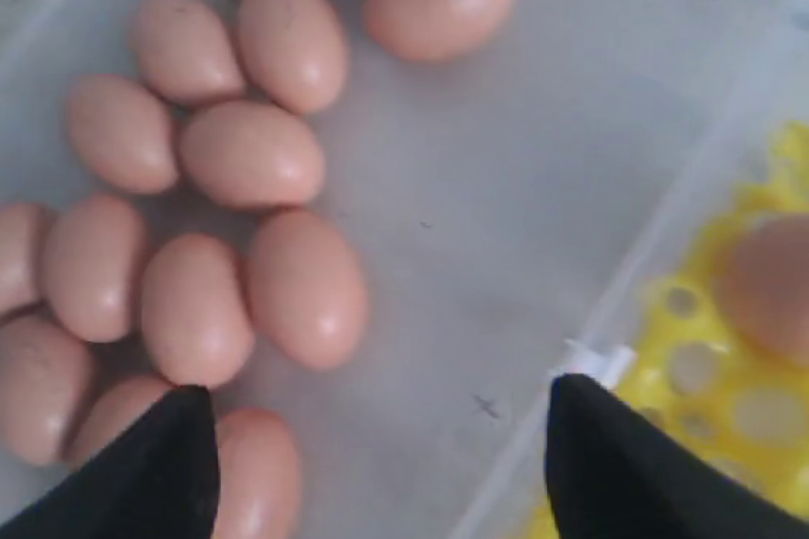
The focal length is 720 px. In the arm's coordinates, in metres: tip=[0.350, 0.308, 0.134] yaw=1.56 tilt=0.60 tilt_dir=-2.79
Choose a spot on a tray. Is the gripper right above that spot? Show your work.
Tray: at (701, 416)
Going straight down, the gripper lands at: (462, 404)
Gap right in the image ≈ 0.074 m
Gap up in the image ≈ 0.000 m
Image right, in the arm's axes = (cos(yaw), sin(yaw)) = (cos(1.56), sin(1.56)) = (0.011, 1.000)
Image up, in the arm's axes = (-sin(yaw), cos(yaw)) = (-1.000, 0.011)
Move = gap right · image right + gap up · image up = 0.074 · (0.011, 1.000) + 0.000 · (-1.000, 0.011) = (0.001, 0.074) m
New position = tip + move = (0.350, 0.308) + (0.001, 0.074) = (0.351, 0.382) m
Distance to move = √(0.001² + 0.074²) = 0.074 m
Lined up (within 0.02 m)? 0.074 ≥ 0.02, so no
